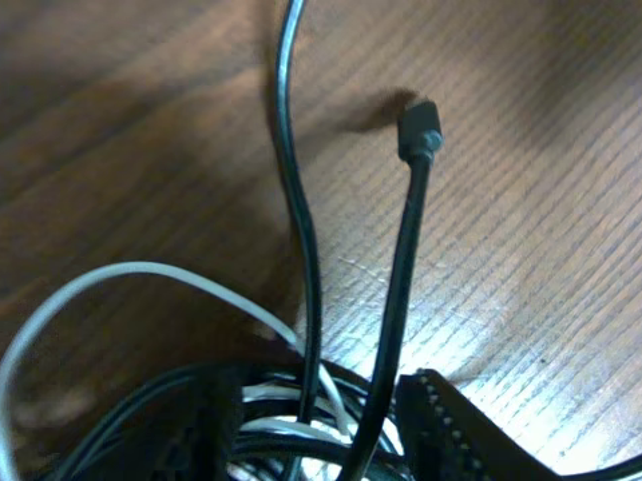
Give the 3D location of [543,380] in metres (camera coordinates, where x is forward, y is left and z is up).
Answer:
(0.148, -0.076, -0.048)

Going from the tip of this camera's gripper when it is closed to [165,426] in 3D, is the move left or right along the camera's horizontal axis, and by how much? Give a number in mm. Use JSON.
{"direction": "left", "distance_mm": 24}

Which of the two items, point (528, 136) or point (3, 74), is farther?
point (528, 136)

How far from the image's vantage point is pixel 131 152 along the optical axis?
0.397ft

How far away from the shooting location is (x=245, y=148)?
0.416 ft

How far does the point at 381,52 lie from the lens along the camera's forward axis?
0.438ft

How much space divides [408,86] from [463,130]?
0.023 m

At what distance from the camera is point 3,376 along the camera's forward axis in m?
0.117

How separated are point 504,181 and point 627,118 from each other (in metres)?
0.053

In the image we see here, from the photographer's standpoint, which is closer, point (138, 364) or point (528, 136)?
point (138, 364)

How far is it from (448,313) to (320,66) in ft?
0.285

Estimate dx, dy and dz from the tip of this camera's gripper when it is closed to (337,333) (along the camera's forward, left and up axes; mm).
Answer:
(38, -6, 5)

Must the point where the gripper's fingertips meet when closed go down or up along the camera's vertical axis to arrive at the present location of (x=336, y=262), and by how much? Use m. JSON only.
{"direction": "up", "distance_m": 0.027}

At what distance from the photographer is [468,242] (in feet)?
0.462

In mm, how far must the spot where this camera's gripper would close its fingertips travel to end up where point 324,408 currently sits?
21

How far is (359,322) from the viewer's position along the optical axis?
13.5 centimetres

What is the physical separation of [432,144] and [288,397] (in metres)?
0.081

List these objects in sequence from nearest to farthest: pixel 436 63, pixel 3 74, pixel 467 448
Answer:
pixel 467 448 → pixel 3 74 → pixel 436 63

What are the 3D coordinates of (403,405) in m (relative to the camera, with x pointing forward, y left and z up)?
(0.090, -0.017, -0.034)

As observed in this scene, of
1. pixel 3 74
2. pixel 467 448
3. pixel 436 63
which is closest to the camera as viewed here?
pixel 467 448

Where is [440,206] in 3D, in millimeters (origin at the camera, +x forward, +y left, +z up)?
(139, -38, 11)

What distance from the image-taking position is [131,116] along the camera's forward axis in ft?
0.396

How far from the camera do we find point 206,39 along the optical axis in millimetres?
124

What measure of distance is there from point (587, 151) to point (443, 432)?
0.122 meters

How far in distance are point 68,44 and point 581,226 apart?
16.8 cm

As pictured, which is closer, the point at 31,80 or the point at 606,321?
the point at 31,80

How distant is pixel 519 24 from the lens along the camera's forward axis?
0.142m
